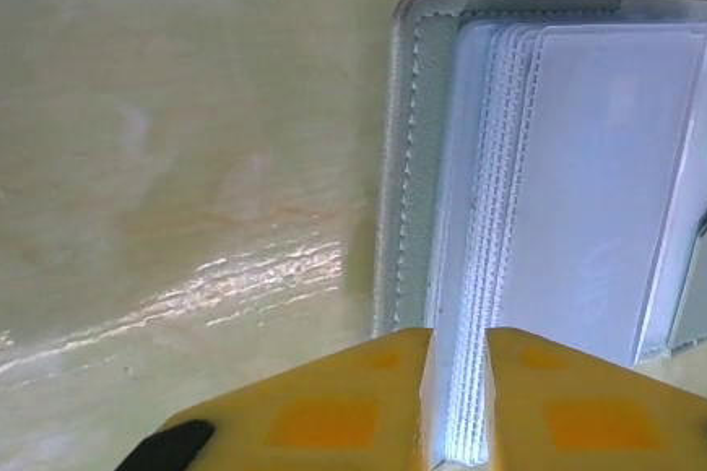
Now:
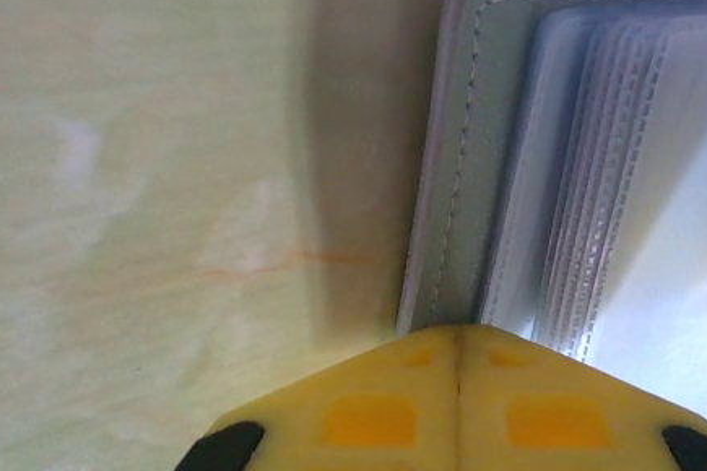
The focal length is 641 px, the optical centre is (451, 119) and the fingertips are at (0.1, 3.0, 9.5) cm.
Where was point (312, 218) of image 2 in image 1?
[293, 182]
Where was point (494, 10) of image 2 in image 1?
[427, 22]
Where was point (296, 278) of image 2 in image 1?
[282, 227]
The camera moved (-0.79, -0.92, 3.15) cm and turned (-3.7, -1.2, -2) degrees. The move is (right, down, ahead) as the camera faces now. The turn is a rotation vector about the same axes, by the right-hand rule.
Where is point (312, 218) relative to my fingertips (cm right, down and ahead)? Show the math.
In image 1: (293, 182)
Lens distortion: small
Corrected for the turn = (293, 182) rotated by (3.7, 1.2, 2) degrees = (306, 135)
Shift in y = 135 - 218 = -83 px
Pixels from centre = 135 - 119 = 16 px
Depth = (focal length × move down - pixels from centre × move ahead) / shift = (641 × (-0.92) - 16 × 3.15) / (-83) = (-589.72 - 50.4) / (-83) = -640.12 / (-83) = 7.7 cm
Right of the camera = (x - centre x) × depth / focal length = (312 - 451) × 7.7 / 641 = -1.7 cm
Down from the camera = (y - centre y) × depth / focal length = (218 - 119) × 7.7 / 641 = 1.2 cm
Offset = (right, down, depth) - fingertips = (-1.7, 1.2, 7.7) - (0.1, 3.0, 9.5) = (-1.8, -1.8, -1.8) cm
Between the fingers? no
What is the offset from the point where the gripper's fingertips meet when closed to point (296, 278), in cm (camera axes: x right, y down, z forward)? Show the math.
In image 1: (282, 227)
Lens distortion: small
Corrected for the turn = (282, 227) rotated by (3.7, 1.2, 2) degrees = (295, 179)
Shift in y = 179 - 278 = -99 px
Pixels from centre = 179 - 119 = 60 px
Depth = (focal length × move down - pixels from centre × move ahead) / shift = (641 × (-0.92) - 60 × 3.15) / (-99) = (-589.72 - 189) / (-99) = -778.72 / (-99) = 7.9 cm
Right of the camera = (x - centre x) × depth / focal length = (296 - 451) × 7.9 / 641 = -1.9 cm
Down from the camera = (y - centre y) × depth / focal length = (278 - 119) × 7.9 / 641 = 2.0 cm
Offset = (right, down, depth) - fingertips = (-1.9, 2.0, 7.9) - (0.1, 3.0, 9.5) = (-2.0, -1.0, -1.6) cm
Between the fingers? maybe
